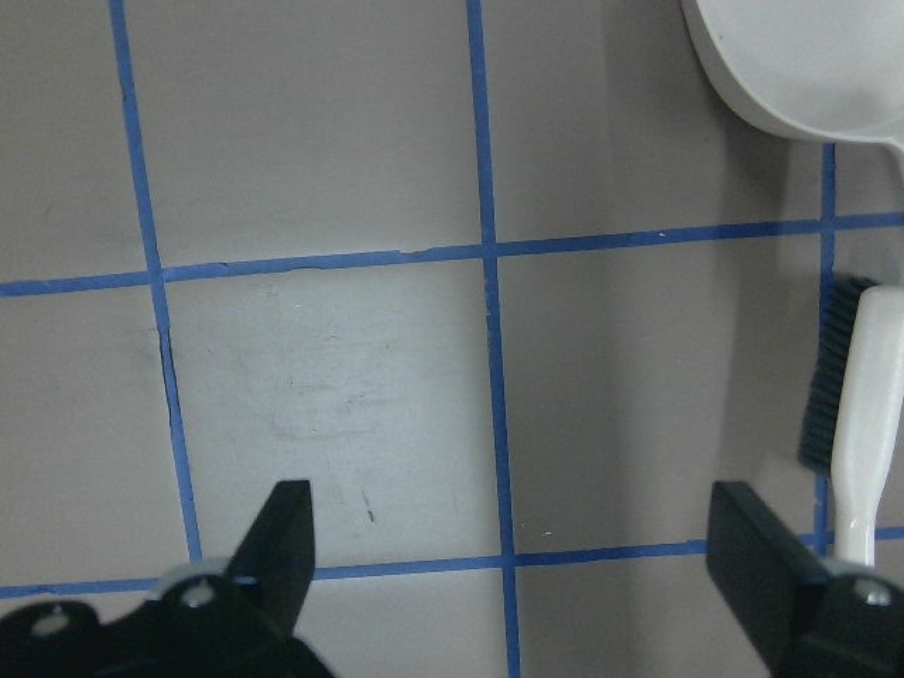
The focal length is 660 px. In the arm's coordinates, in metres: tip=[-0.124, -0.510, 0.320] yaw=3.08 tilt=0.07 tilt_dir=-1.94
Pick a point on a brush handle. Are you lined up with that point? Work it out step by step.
Brush handle: pixel (873, 370)
Where the gripper would land: (481, 327)
Gap right in the image ≈ 0.251 m
Gap up in the image ≈ -0.024 m
Image right, in the arm's axes = (cos(yaw), sin(yaw)) = (cos(3.08), sin(3.08)) = (-0.998, 0.062)
Image up, in the arm's axes = (-sin(yaw), cos(yaw)) = (-0.062, -0.998)
Move = gap right × image right + gap up × image up = 0.251 × (-0.998, 0.062) + (-0.024) × (-0.062, -0.998) = (-0.249, 0.040) m
New position = tip + move = (-0.124, -0.510) + (-0.249, 0.040) = (-0.373, -0.470) m
Length of the move = √((-0.249)² + 0.040²) = 0.252 m
Lined up (within 0.02 m)? 0.252 ≥ 0.02, so no
